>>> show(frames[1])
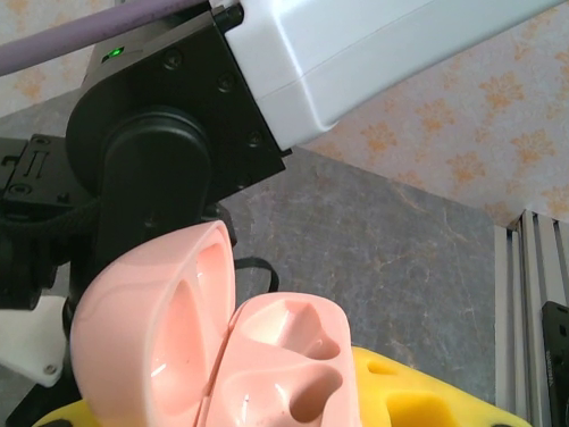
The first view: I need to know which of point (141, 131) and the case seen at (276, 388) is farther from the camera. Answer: Farther: point (141, 131)
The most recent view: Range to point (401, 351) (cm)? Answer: Estimated at 42.4 cm.
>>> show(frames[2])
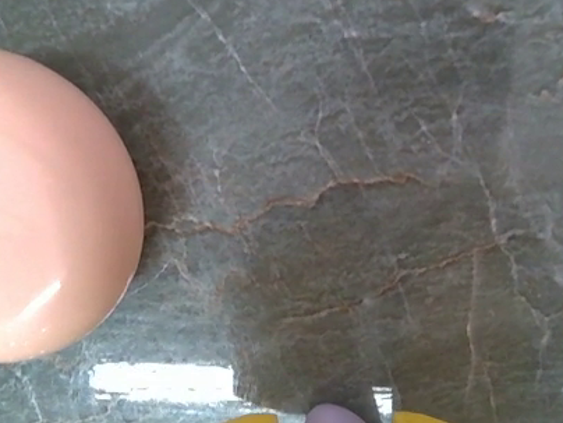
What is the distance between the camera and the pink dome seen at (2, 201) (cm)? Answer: Depth: 7.8 cm.
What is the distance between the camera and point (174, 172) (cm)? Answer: Its depth is about 9.4 cm.
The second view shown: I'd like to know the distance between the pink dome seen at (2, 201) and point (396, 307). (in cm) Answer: Roughly 6.2 cm.
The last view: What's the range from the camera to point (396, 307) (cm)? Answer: Around 9.1 cm.
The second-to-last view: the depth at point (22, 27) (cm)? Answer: Roughly 61.7 cm.
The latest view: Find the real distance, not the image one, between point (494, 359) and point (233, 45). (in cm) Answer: My estimate is 6.7 cm.
